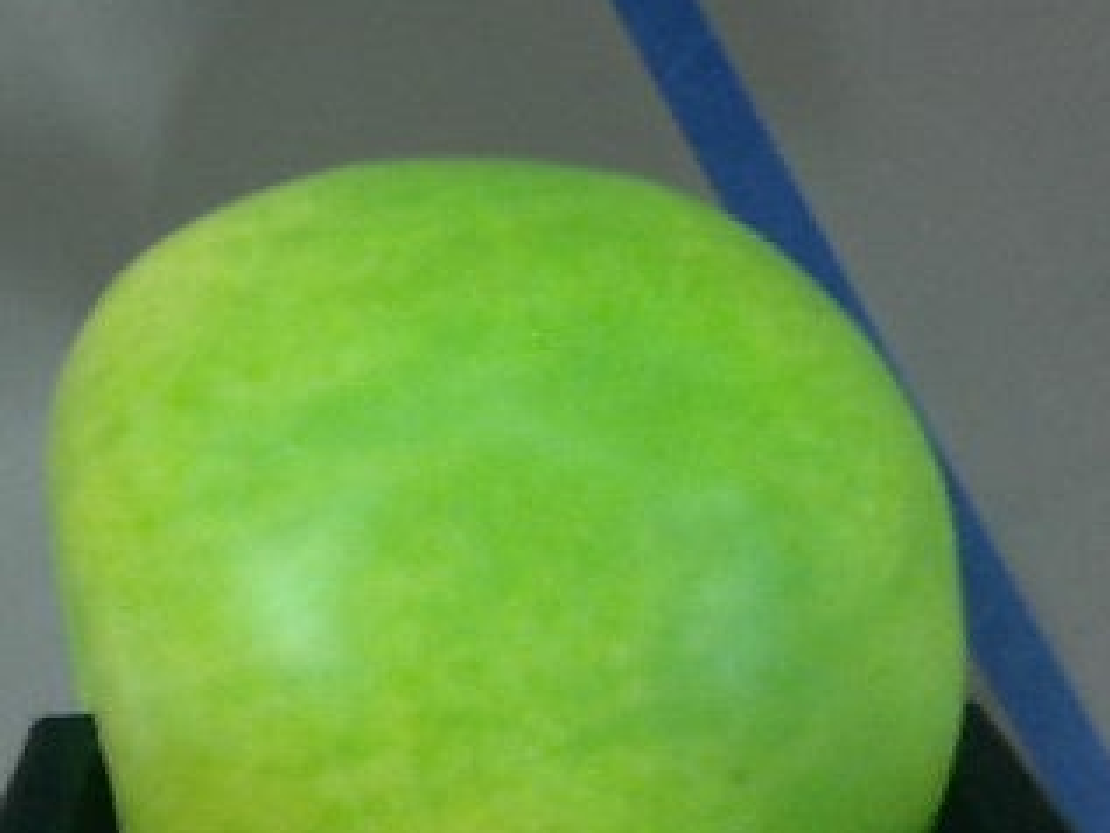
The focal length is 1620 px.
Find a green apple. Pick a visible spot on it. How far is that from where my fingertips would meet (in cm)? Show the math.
Where the fingertips would meet: at (499, 774), depth ≈ 16.0 cm
Green apple: at (509, 544), depth ≈ 13.7 cm
Ahead = object depth − fingertip depth = 13.7 − 16.0 = -2.3 cm
Right of the fingertips ≈ -0.1 cm
Down from the fingertips ≈ -2.8 cm
Total distance = √(ahead² + right² + down²) = √((-2.3)² + (-0.1)² + (-2.8)²) = 3.6 cm
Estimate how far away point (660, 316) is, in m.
0.148
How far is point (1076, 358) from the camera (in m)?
0.221
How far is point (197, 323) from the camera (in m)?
0.153
